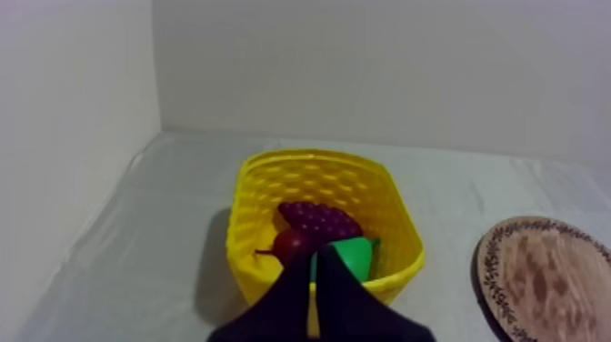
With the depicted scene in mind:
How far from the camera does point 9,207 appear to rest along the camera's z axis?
30.5 cm

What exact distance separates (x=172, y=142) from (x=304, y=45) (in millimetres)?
352

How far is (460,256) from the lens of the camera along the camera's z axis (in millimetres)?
468

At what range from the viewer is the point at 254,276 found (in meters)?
0.29

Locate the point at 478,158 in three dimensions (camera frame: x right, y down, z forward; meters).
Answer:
(0.390, -0.035, 0.724)

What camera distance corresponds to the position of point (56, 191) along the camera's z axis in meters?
0.41

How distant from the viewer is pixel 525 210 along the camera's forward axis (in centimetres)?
56.2

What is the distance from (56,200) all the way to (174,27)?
44.7cm

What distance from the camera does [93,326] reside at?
0.34m

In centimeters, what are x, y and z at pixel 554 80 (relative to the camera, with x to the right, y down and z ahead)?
(57.5, -21.6, 64.2)

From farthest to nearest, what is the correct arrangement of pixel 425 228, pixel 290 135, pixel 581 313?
pixel 290 135 → pixel 425 228 → pixel 581 313

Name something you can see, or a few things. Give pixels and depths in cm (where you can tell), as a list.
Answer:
- small red fruit (291,243)
- grapes (319,220): 44.9 cm
- yellow basket (392,218): 41.1 cm
- room wall (73,90): 42.5 cm

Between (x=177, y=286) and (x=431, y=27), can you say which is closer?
(x=177, y=286)

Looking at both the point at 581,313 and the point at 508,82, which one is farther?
the point at 508,82

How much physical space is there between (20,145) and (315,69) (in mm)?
556

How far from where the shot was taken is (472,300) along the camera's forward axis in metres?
0.40

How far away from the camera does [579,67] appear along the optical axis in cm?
61.5

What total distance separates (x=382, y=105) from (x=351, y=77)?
0.09 meters
